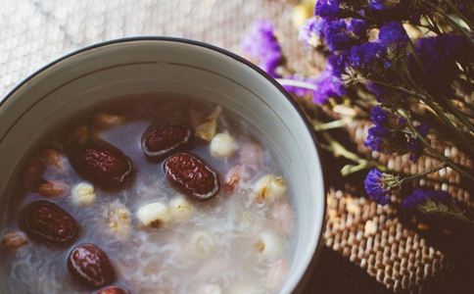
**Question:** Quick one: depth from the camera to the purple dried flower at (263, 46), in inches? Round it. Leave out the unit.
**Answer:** 20

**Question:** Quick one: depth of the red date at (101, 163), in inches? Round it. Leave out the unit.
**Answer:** 17

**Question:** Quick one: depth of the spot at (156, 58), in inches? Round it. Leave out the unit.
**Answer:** 17

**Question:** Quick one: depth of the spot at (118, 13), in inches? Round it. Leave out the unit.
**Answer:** 20

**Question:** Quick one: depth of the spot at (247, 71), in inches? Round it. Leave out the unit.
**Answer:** 16

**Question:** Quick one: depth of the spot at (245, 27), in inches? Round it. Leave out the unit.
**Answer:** 20

